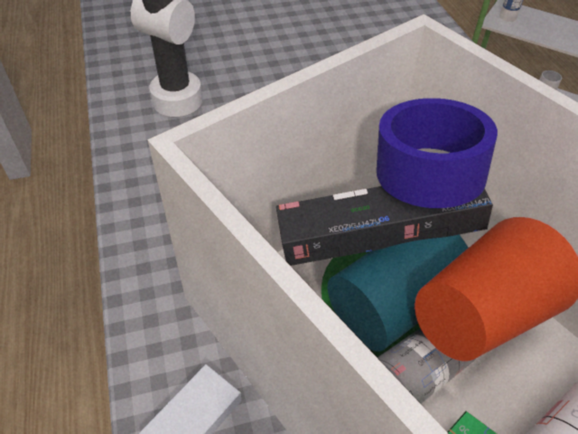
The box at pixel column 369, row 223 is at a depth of 46.6 cm.
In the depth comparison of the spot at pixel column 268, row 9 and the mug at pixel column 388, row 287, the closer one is the mug at pixel column 388, row 287.
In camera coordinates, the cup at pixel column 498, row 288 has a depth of 39.7 cm.
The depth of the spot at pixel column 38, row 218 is 168.6 cm.
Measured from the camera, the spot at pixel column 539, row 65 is 224.8 cm away.
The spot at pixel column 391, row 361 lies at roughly 45.6 cm from the camera.
